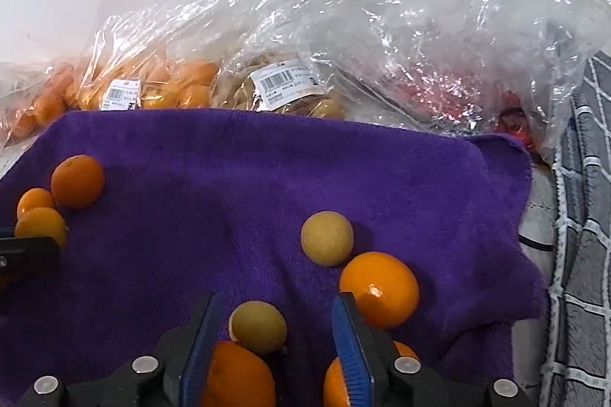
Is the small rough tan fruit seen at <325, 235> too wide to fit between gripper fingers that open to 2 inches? no
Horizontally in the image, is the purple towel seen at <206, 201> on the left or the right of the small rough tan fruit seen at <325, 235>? left
